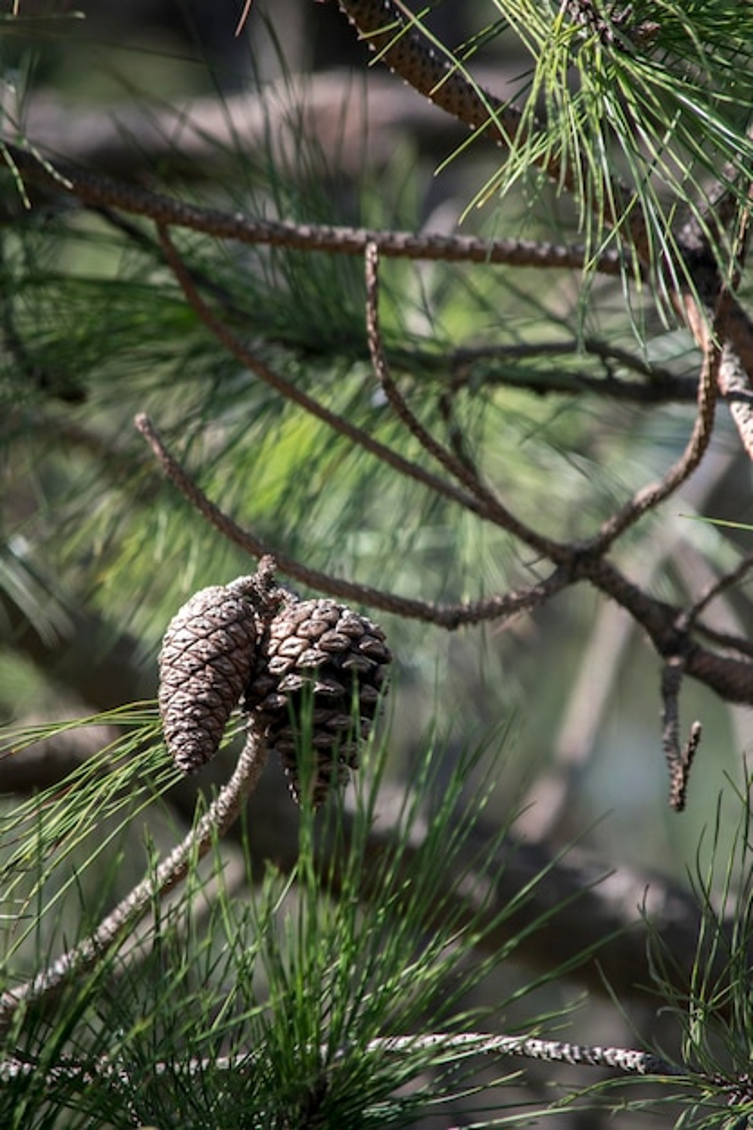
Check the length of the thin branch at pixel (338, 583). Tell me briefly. 19.0 centimeters.
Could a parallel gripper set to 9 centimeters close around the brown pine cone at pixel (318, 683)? Yes.
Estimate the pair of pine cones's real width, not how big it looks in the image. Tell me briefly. Approximately 8.5 centimeters.
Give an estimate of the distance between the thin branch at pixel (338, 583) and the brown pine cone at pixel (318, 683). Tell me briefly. ~10.8 centimeters
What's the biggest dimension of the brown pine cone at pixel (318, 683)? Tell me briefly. I'd guess 7.8 centimeters.
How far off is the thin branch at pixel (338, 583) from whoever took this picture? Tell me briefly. Its depth is about 92.3 centimeters.
